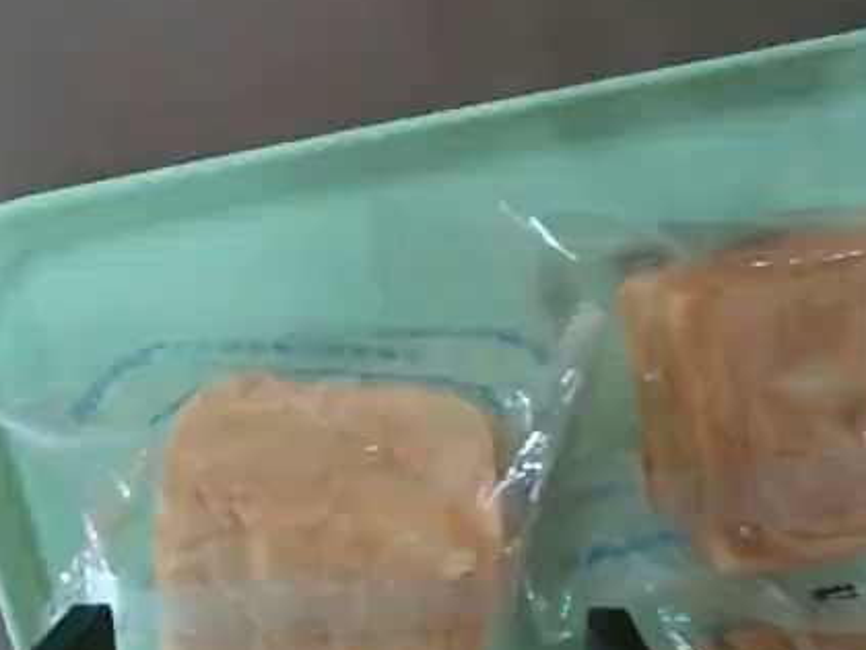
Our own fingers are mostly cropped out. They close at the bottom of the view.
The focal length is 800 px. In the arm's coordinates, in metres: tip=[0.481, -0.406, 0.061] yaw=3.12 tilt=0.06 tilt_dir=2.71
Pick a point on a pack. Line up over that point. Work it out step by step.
Pack: at (322, 556)
Going straight down, the gripper lands at: (355, 582)
Error right in the picture: about -0.007 m
Error up in the picture: about 0.006 m
Picture right, in the arm's axes = (cos(yaw), sin(yaw)) = (cos(3.12), sin(3.12)) = (-1.000, 0.022)
Picture up, in the arm's axes = (-sin(yaw), cos(yaw)) = (-0.022, -1.000)
Move = error right * picture right + error up * picture up = -0.007 * (-1.000, 0.022) + 0.006 * (-0.022, -1.000) = (0.007, -0.006) m
Goal = tip + move = (0.481, -0.406) + (0.007, -0.006) = (0.488, -0.412) m
Length of the move = sqrt(0.007^2 + (-0.006)^2) = 0.009 m
Lined up before the move (within 0.02 m)? 0.009 < 0.02, so yes
